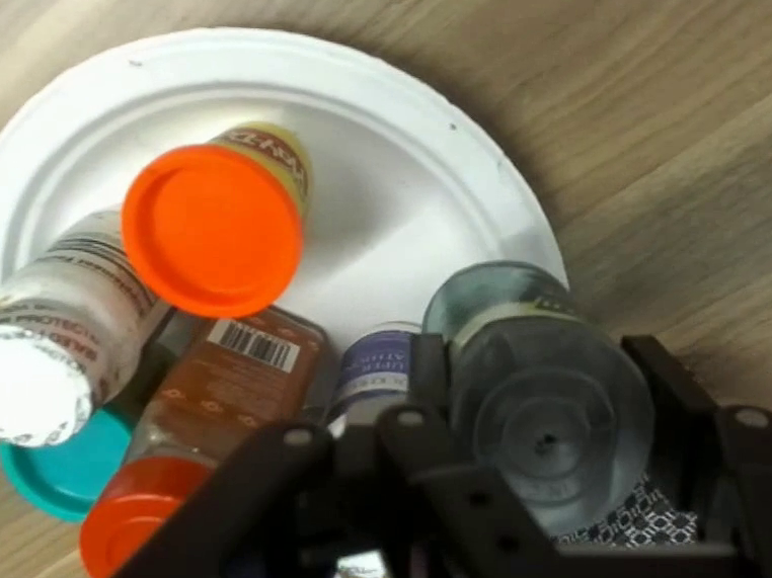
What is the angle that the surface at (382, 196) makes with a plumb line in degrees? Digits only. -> 84
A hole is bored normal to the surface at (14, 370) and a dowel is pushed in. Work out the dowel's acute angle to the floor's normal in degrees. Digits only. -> 3
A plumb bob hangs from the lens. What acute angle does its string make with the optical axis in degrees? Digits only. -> 27
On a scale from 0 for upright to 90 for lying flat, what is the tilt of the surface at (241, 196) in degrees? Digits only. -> 80
